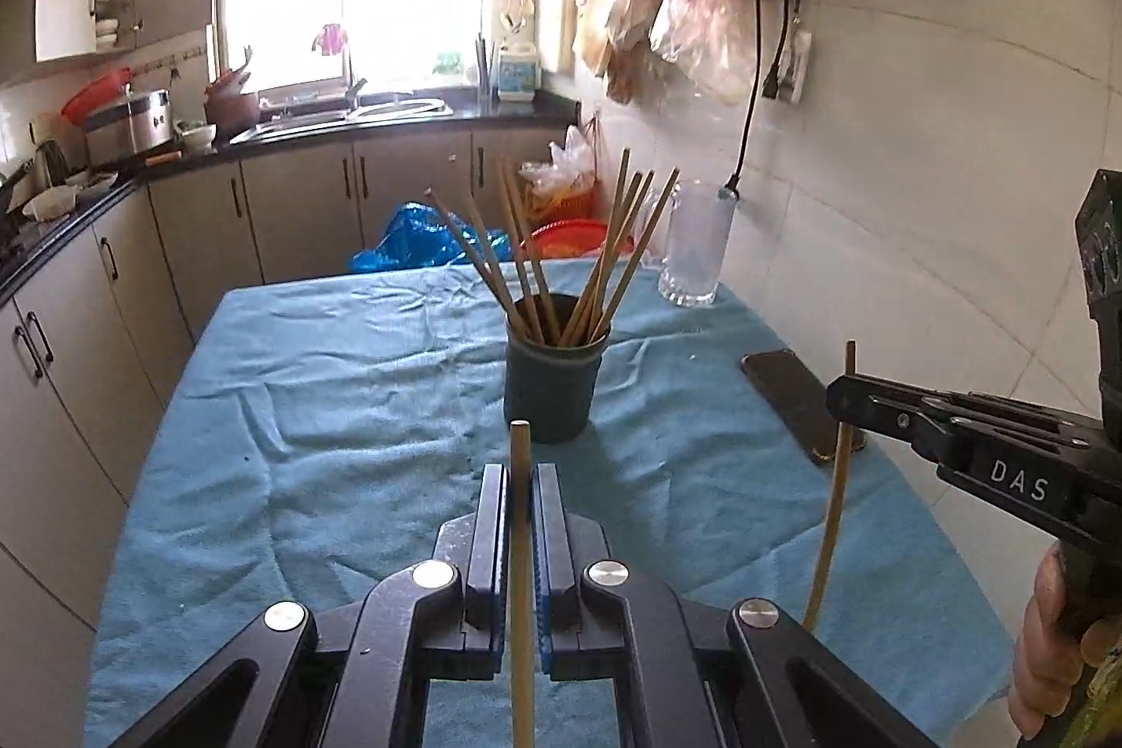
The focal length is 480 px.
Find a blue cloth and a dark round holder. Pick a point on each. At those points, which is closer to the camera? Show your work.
Blue cloth: at (334, 419), depth ≈ 41.1 cm
Dark round holder: at (548, 391), depth ≈ 37.1 cm
Depths: 37.1 < 41.1
Answer: dark round holder
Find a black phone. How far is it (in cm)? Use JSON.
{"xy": [780, 377], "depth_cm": 47.9}
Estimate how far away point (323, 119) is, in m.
1.448
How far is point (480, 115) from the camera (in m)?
1.390
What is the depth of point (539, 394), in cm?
37.4
